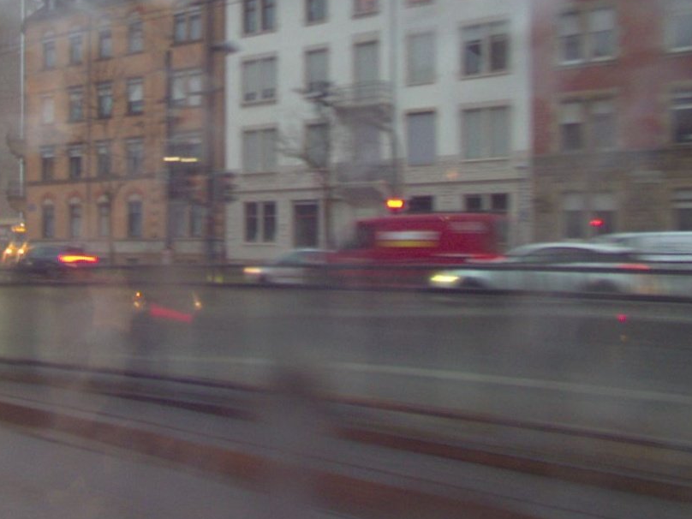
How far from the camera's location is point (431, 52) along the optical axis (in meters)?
39.4

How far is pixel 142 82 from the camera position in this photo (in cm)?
4645

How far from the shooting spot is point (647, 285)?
1634 centimetres

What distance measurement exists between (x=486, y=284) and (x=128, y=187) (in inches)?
1269

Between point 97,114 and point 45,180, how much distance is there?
5961mm

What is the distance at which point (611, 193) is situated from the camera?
36.4m

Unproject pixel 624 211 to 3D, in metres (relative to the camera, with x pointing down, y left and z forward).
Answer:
(-1.88, -10.31, 35.98)

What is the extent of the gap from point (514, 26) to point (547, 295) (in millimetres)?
22070

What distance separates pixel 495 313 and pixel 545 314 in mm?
1253

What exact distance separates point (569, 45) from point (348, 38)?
10010 mm

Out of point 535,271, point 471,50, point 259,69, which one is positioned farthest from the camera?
point 259,69

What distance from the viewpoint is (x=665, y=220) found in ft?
116

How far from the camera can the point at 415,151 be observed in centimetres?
3949

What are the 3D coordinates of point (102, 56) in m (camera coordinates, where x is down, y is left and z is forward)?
(-11.70, 14.26, 48.51)

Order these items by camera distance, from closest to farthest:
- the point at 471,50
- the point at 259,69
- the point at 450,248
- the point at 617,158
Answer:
the point at 450,248, the point at 617,158, the point at 471,50, the point at 259,69

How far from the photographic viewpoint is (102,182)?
47.7m

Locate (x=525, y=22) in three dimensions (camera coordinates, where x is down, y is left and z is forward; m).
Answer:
(-9.54, -7.18, 37.45)

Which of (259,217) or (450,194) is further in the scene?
(259,217)

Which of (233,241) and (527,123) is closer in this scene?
(527,123)

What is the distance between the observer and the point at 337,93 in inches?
1618

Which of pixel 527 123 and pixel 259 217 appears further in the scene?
pixel 259 217

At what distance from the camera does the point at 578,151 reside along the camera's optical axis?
1453 inches

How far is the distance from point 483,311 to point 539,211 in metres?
21.5
